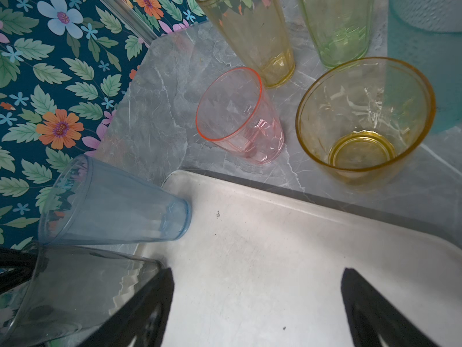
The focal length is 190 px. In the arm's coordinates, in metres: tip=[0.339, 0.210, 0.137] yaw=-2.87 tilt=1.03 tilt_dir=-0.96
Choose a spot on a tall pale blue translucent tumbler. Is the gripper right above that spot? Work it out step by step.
Tall pale blue translucent tumbler: pixel (105, 206)
Going straight down, the gripper lands at: (313, 276)
Gap right in the image ≈ -0.165 m
Gap up in the image ≈ 0.057 m
Image right, in the arm's axes = (cos(yaw), sin(yaw)) = (cos(-2.87), sin(-2.87)) = (-0.963, -0.268)
Image up, in the arm's axes = (-sin(yaw), cos(yaw)) = (0.268, -0.963)
Move = gap right * image right + gap up * image up = -0.165 * (-0.963, -0.268) + 0.057 * (0.268, -0.963) = (0.174, -0.011) m
Target = tip + move = (0.339, 0.210) + (0.174, -0.011) = (0.513, 0.199) m
Length of the move = sqrt(0.174^2 + (-0.011)^2) = 0.174 m
Lined up (within 0.02 m)? 0.174 >= 0.02, so no
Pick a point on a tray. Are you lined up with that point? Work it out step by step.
Tray: pixel (264, 251)
Going straight down, the gripper lands at: (313, 276)
Gap right in the image ≈ -0.051 m
Gap up in the image ≈ 0.023 m
Image right, in the arm's axes = (cos(yaw), sin(yaw)) = (cos(-2.87), sin(-2.87)) = (-0.963, -0.268)
Image up, in the arm's axes = (-sin(yaw), cos(yaw)) = (0.268, -0.963)
Move = gap right * image right + gap up * image up = -0.051 * (-0.963, -0.268) + 0.023 * (0.268, -0.963) = (0.055, -0.008) m
Target = tip + move = (0.339, 0.210) + (0.055, -0.008) = (0.394, 0.202) m
Length of the move = sqrt(0.055^2 + (-0.008)^2) = 0.056 m
Lined up (within 0.02 m)? 0.056 >= 0.02, so no
